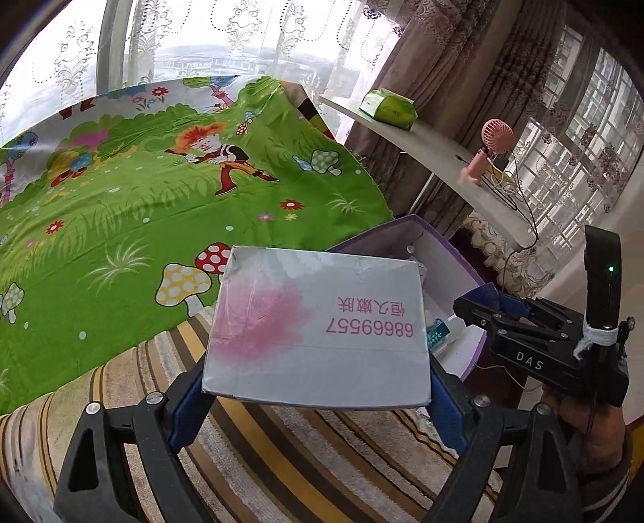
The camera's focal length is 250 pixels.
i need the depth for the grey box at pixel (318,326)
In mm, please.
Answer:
Depth: 94 mm.
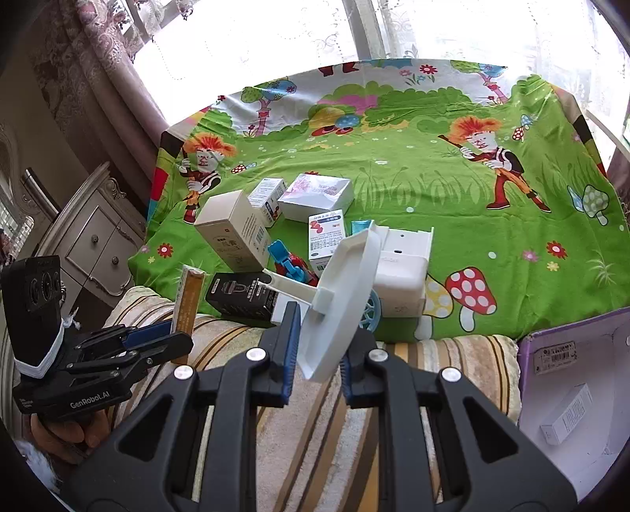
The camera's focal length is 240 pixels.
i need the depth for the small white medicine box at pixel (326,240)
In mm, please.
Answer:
Depth: 255 mm.
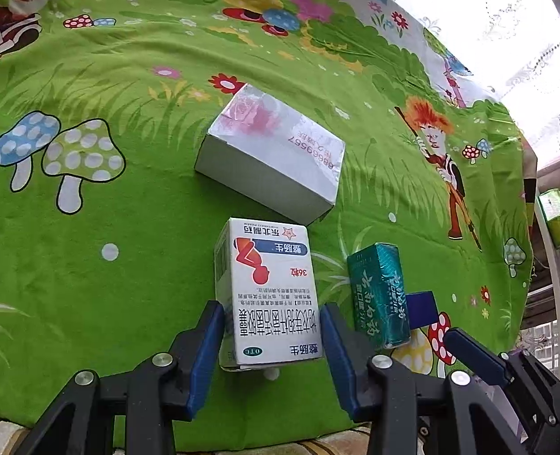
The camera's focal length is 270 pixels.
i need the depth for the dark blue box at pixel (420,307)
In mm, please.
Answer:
Depth: 185 mm.
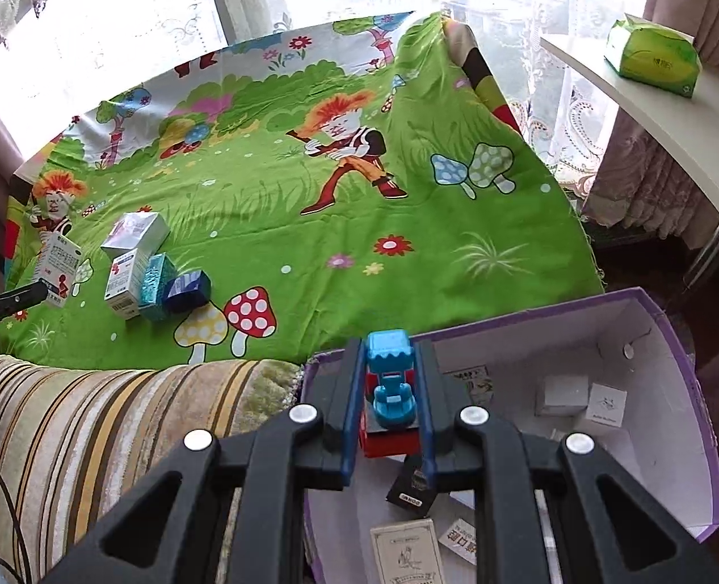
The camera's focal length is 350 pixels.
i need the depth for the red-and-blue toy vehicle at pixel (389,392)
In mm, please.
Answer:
Depth: 114 mm.
